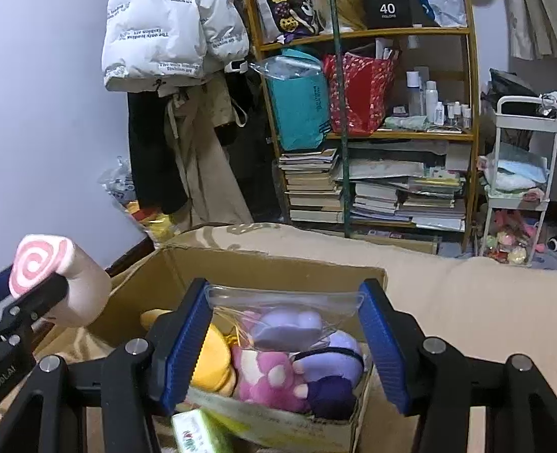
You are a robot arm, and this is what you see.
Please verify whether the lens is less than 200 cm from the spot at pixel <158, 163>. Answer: yes
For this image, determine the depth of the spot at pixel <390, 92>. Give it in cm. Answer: 92.8
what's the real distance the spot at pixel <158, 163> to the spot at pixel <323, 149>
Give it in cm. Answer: 56.8
